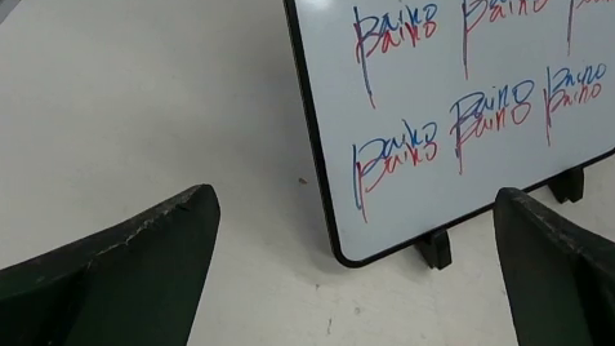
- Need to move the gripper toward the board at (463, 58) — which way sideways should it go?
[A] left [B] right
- [B]
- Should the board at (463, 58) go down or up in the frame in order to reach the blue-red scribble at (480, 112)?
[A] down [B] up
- [A]
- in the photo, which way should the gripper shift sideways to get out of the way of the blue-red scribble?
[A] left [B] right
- [A]
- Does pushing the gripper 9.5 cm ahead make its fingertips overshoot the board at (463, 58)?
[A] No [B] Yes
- [A]
